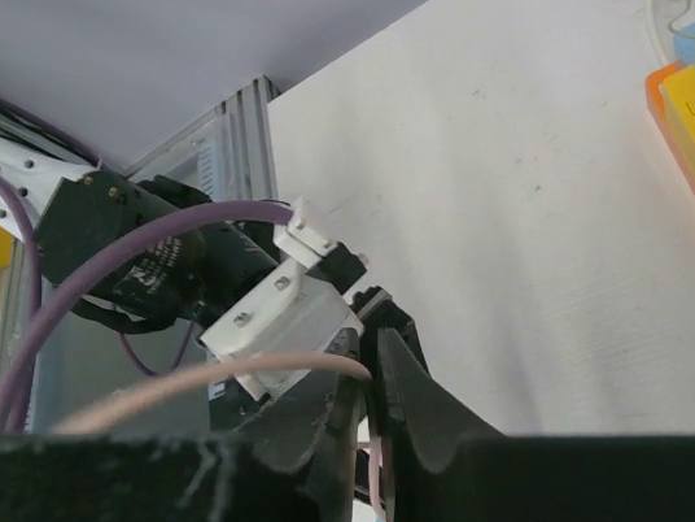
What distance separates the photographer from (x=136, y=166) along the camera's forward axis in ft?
2.84

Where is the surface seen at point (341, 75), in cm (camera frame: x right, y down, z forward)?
(-0.6, -22.1, 67.6)

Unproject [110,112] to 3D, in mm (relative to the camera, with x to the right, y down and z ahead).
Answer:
(-322, -203, 782)

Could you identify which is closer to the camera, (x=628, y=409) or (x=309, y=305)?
(x=309, y=305)

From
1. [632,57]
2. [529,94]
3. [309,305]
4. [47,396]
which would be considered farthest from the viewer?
[47,396]

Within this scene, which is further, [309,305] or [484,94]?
[484,94]

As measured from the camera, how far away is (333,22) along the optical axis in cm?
71.7

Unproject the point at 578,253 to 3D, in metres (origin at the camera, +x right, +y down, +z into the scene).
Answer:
(0.186, -0.006, 0.441)

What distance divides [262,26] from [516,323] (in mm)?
492

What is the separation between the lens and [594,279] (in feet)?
1.40

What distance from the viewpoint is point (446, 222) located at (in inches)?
20.50

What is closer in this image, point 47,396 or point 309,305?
point 309,305

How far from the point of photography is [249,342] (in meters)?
0.19

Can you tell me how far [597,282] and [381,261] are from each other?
0.20 meters

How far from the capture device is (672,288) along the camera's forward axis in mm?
393

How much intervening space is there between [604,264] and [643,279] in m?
0.03

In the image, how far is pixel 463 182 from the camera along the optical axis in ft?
1.73

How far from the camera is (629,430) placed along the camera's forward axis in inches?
14.86

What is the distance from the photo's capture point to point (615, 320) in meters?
0.41

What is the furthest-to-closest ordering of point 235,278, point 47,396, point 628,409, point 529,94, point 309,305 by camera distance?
point 47,396
point 529,94
point 628,409
point 235,278
point 309,305

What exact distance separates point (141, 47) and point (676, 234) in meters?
0.63

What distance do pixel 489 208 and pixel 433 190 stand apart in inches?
2.52
